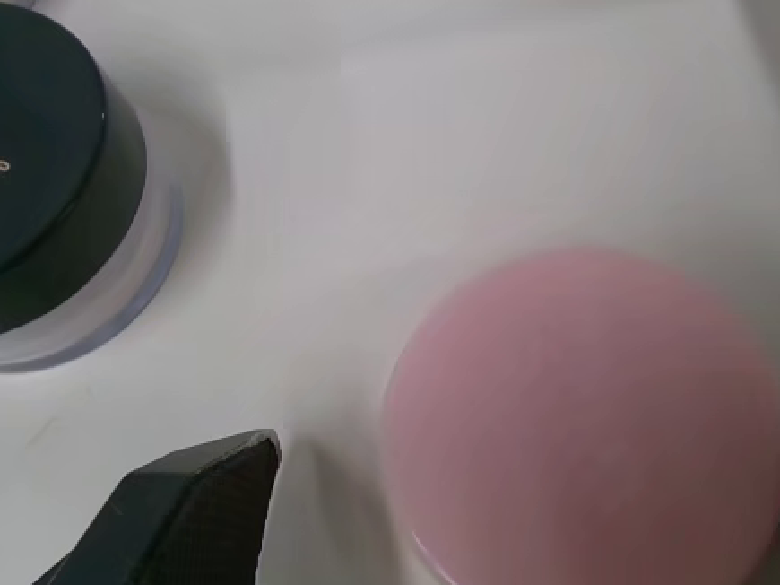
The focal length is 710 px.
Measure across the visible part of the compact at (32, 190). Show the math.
Actual span ≈ 5.6 cm
Edges: (32, 13), (32, 368)
Span in pixels = 368 − 13 = 355 px
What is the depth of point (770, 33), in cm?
14.4
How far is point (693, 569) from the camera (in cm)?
8.3
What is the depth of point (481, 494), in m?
0.087
